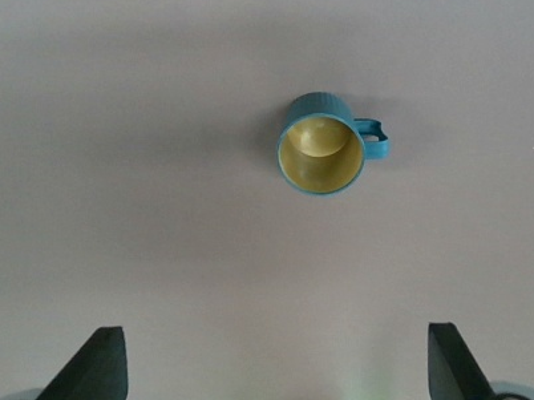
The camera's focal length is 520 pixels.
Q: In the direction the gripper is pointing, how far off is the cup in centimetres?
A: 40.6 centimetres
Q: lateral offset of the cup from the gripper fingers in centimetres?
A: Right by 3.2 centimetres
Q: Where does the cup lie vertically with respect to the gripper's line of approach, according to the wrist camera in centimetres?
A: Up by 1.4 centimetres
